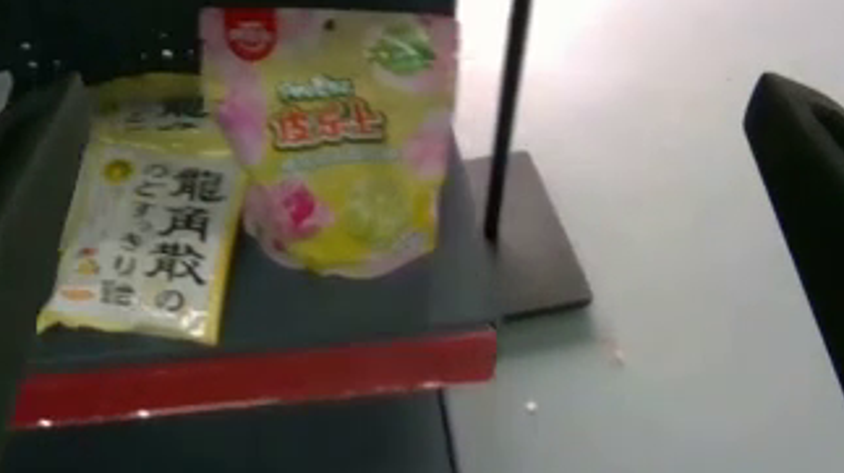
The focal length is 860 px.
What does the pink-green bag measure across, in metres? Approx. 0.151 metres
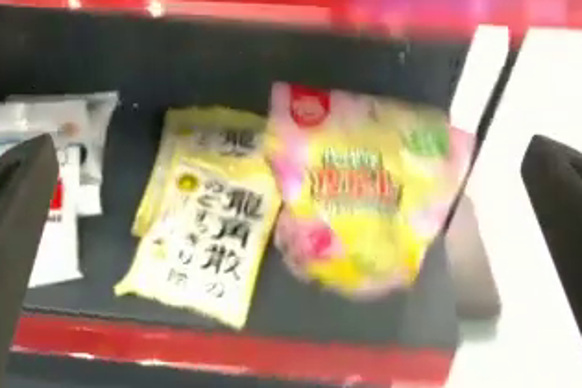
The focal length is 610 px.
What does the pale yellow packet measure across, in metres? Approx. 0.116 metres
